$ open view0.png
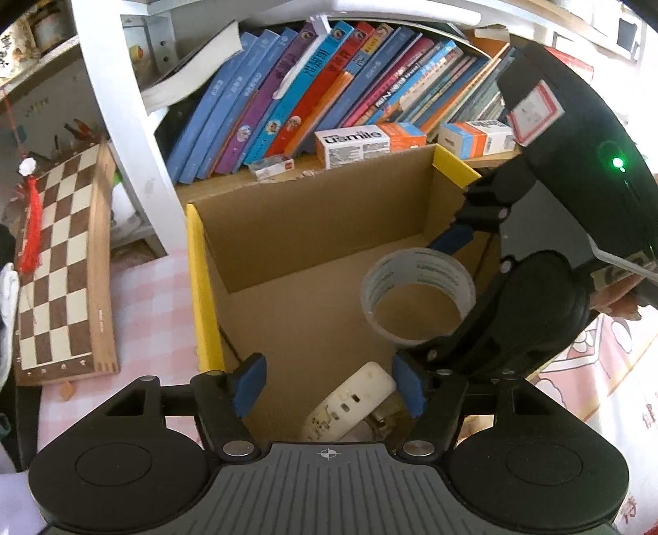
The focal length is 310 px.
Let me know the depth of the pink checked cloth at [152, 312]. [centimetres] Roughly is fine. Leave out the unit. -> 30
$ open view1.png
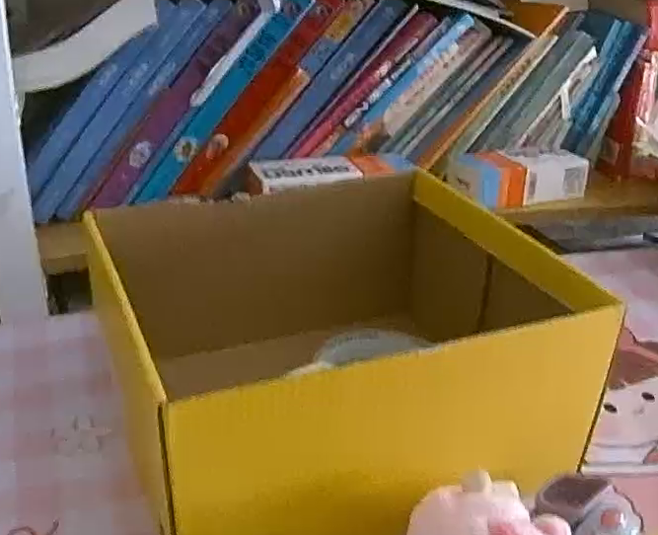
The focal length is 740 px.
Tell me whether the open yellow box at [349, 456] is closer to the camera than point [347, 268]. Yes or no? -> Yes.
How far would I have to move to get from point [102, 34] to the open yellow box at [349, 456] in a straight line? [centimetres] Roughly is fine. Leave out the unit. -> 38
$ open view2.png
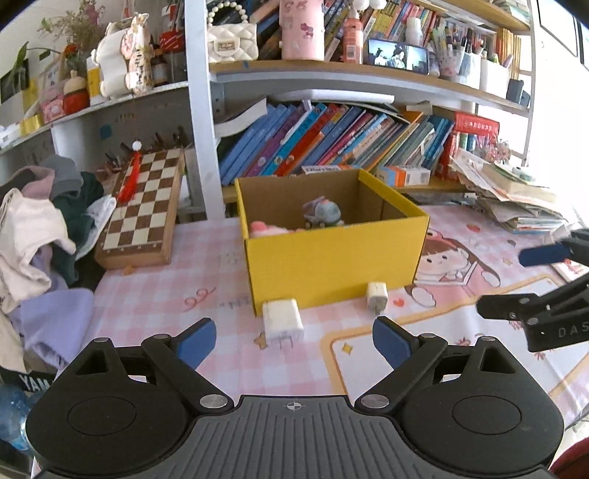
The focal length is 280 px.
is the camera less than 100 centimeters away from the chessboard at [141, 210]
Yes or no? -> Yes.
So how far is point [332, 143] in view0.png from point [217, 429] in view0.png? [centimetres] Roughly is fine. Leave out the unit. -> 35
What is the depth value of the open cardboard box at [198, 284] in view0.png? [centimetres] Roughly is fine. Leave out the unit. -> 17
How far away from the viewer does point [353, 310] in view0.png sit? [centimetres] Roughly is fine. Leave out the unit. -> 30
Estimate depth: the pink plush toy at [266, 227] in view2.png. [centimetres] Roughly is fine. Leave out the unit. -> 37
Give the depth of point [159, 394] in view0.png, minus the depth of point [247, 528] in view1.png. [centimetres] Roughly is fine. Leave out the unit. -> -23
